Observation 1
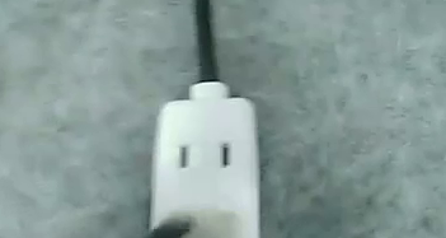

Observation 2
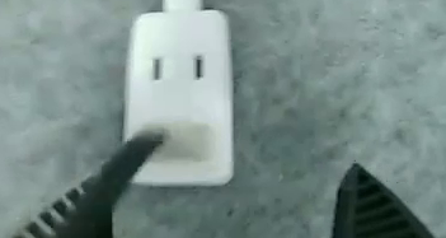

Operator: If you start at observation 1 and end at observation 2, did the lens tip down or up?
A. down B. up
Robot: A
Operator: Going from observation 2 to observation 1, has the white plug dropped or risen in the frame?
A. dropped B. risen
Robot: A
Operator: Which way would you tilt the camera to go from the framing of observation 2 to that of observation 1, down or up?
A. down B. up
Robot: B
